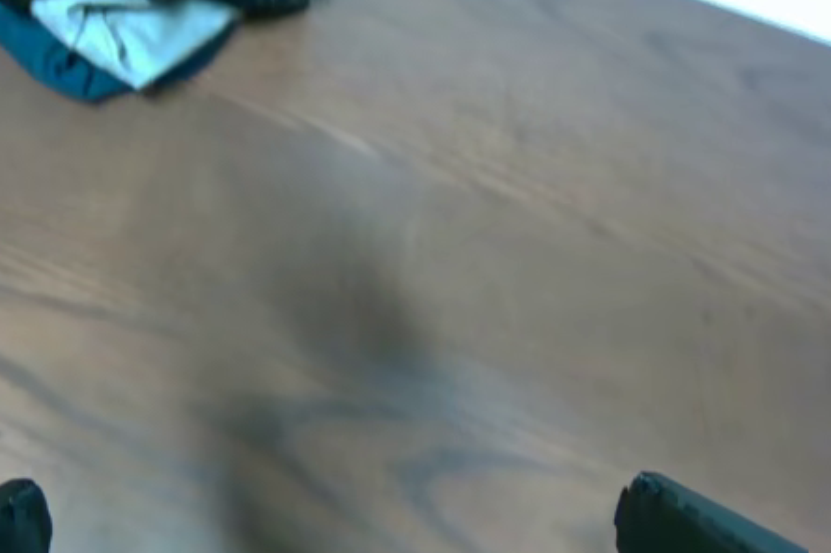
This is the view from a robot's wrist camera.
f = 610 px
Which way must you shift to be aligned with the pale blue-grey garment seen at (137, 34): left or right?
left
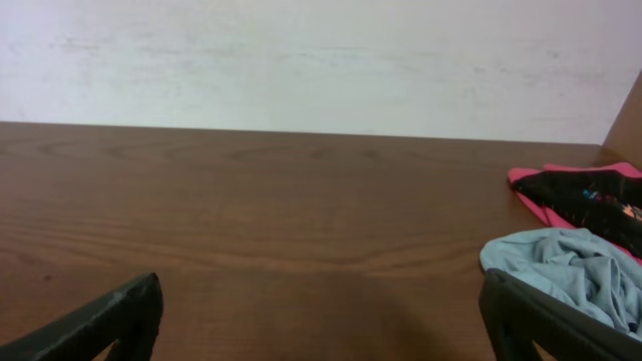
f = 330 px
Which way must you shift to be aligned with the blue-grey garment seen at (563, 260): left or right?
right
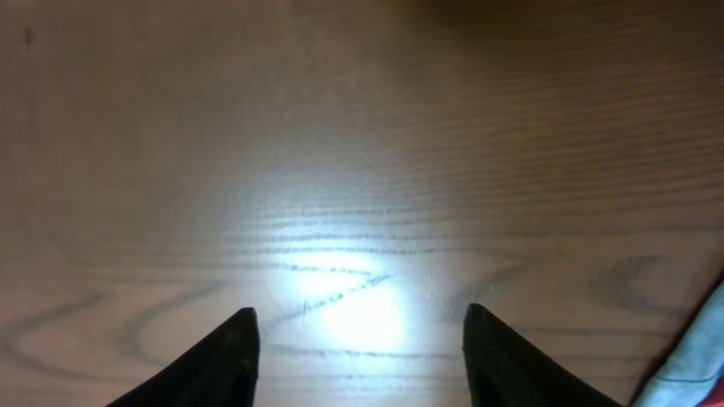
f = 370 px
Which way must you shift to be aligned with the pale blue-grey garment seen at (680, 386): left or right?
right
